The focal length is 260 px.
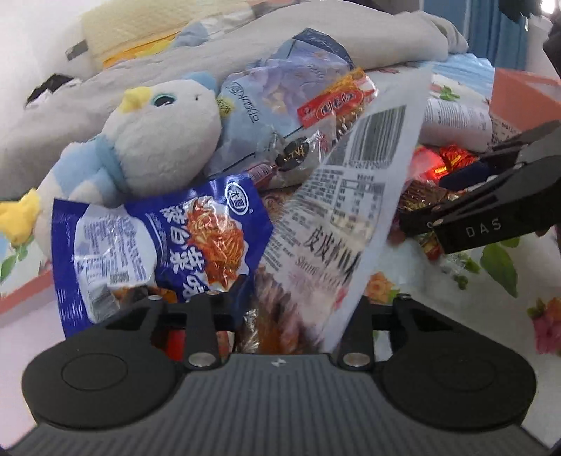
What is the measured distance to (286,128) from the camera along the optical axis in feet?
0.932

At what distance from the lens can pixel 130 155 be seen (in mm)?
185

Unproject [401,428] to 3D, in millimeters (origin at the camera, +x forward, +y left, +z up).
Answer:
(34, -24, -41)

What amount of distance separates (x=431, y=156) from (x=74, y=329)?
1.121 ft

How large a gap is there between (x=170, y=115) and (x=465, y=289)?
0.270 meters

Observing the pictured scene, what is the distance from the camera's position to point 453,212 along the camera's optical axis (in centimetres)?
13.2

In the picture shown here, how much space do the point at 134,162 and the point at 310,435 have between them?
214 millimetres

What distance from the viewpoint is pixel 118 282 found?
13.1 centimetres

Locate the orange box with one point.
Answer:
[526, 94]

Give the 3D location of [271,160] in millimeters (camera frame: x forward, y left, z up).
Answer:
(251, 8, 57)

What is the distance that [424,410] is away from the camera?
3.7cm

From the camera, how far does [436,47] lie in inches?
21.06

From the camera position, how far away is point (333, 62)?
28.8 centimetres

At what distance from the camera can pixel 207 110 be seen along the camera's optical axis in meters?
0.221

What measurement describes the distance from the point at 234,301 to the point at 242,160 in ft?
0.586

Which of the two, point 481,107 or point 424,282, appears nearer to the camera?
point 424,282

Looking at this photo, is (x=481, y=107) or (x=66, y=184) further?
(x=481, y=107)

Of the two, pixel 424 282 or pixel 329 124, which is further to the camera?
pixel 329 124
